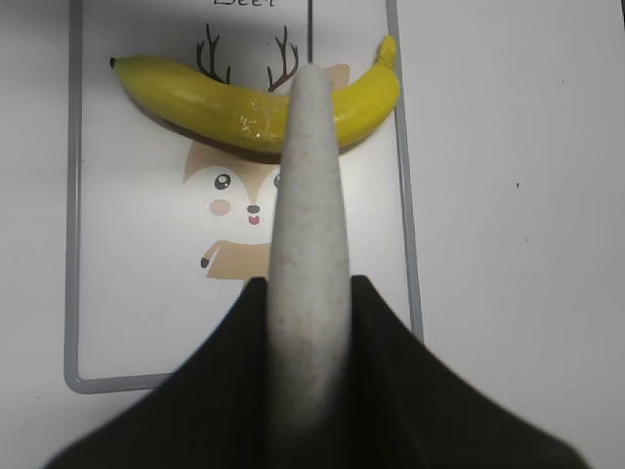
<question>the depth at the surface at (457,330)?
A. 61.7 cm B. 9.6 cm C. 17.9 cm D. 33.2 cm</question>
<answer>D.</answer>
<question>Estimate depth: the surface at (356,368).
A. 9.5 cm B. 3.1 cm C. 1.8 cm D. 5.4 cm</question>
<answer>A.</answer>
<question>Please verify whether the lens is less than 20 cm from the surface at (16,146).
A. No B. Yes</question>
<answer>A.</answer>
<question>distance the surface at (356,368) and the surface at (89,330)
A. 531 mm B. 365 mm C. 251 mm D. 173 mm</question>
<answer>C.</answer>
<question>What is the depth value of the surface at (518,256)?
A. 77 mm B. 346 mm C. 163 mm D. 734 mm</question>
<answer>B.</answer>
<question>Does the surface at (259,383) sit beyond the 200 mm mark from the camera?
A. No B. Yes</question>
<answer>A.</answer>
